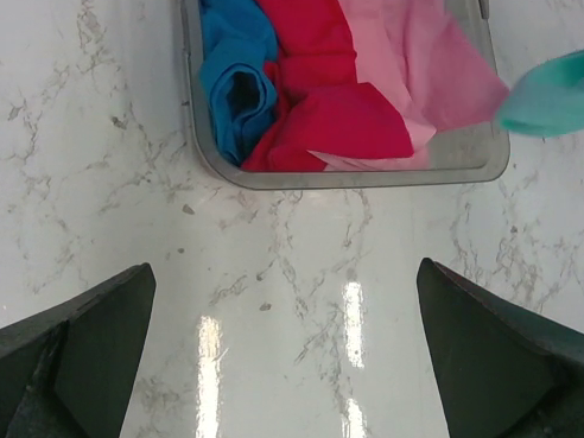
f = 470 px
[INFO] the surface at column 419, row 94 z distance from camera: 0.466 meters
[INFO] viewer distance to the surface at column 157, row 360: 0.349 meters
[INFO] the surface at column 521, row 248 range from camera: 0.561 meters
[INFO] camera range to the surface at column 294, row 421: 0.393 meters
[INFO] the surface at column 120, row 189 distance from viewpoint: 0.354 meters
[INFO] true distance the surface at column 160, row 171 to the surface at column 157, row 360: 0.146 meters
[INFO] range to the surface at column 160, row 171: 0.371 meters
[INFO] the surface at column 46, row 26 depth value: 0.346 meters
